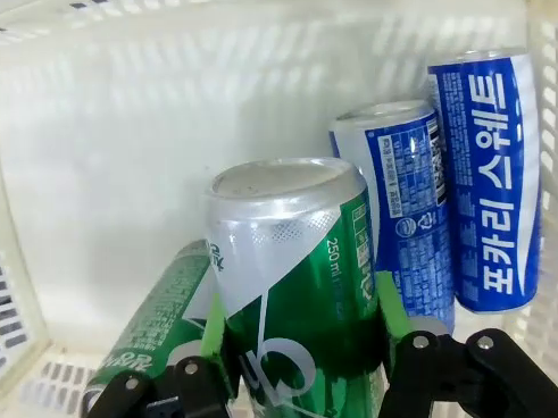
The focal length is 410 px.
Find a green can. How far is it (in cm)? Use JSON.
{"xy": [288, 220], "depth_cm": 10.4}
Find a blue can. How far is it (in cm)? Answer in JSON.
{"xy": [485, 94], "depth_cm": 16.3}
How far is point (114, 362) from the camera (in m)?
0.155
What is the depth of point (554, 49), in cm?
17.8
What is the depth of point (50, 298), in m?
0.274
